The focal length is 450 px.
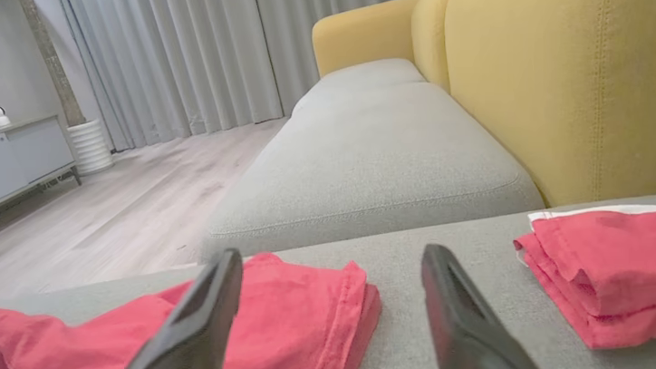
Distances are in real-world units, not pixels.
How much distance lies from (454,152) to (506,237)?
36.9 cm

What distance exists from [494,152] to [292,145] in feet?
1.58

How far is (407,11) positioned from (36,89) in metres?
2.74

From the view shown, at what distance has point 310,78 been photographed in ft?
12.77

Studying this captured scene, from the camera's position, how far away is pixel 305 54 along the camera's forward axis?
12.616ft

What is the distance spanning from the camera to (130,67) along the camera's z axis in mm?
3977

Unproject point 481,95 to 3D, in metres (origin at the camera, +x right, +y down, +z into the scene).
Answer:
(0.364, -0.210, 1.085)

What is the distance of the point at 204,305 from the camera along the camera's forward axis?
8.9cm

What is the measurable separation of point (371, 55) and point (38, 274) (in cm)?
218.1

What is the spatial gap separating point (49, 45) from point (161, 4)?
962mm

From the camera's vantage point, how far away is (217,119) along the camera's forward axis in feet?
13.35

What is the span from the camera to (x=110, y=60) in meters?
3.97

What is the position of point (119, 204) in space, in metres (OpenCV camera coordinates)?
(-1.127, 0.108, 2.390)

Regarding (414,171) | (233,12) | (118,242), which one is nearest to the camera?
(414,171)

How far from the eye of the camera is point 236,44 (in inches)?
151.60

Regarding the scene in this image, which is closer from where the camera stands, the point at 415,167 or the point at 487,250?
the point at 487,250

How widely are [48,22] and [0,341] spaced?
4.15m

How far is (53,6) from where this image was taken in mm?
3732

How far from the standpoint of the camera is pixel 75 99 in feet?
11.14

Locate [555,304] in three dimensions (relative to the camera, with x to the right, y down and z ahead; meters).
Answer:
(0.160, 0.084, 0.306)

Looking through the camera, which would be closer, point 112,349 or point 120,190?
point 112,349

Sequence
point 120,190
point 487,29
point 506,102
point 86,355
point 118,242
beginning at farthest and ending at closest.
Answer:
point 120,190
point 118,242
point 487,29
point 506,102
point 86,355
